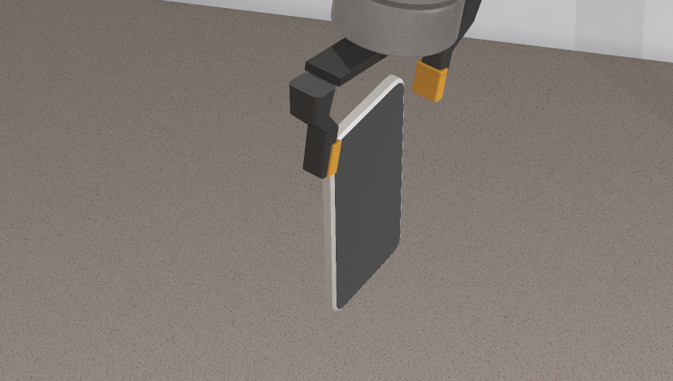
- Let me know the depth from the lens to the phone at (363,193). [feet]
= 3.2
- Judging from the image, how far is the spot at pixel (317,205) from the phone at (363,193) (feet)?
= 6.7
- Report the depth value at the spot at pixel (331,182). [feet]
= 3.1
